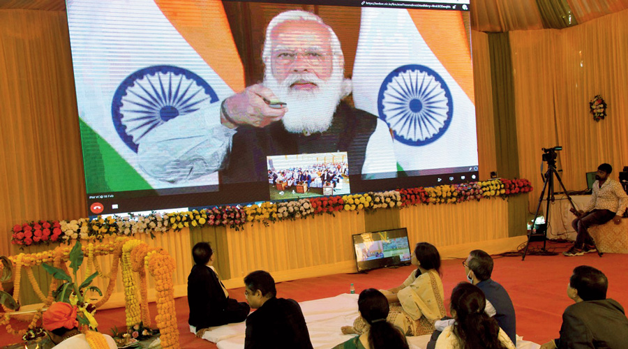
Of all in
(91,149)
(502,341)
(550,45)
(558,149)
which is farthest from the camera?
(550,45)

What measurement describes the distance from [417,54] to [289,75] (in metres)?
2.18

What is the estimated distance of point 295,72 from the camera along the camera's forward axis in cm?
716

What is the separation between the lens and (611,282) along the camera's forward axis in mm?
5641

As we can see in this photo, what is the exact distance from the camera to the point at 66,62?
6.69m

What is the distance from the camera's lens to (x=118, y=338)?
4.55 metres

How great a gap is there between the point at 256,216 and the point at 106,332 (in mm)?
2368

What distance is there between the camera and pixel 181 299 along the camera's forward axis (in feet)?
20.6

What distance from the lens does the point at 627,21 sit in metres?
8.43

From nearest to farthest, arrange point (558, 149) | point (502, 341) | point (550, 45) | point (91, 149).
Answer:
point (502, 341)
point (91, 149)
point (558, 149)
point (550, 45)

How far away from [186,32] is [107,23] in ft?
3.15

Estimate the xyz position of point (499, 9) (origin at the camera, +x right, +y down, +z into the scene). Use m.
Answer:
(3.35, -2.98, 9.22)

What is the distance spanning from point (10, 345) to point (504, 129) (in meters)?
8.30

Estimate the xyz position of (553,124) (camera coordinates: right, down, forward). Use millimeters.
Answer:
(4530, -943, 9641)

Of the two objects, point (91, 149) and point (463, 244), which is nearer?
point (91, 149)

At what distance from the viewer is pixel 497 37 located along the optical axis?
945 cm

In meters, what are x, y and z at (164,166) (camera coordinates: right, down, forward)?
(-1.91, -0.10, 6.51)

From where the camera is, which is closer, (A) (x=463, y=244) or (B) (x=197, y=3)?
(B) (x=197, y=3)

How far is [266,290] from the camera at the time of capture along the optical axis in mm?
2879

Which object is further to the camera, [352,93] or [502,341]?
[352,93]

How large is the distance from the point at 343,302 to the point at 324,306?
0.24 m

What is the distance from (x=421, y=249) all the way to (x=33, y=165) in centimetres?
517

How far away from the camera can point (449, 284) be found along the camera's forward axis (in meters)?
6.11
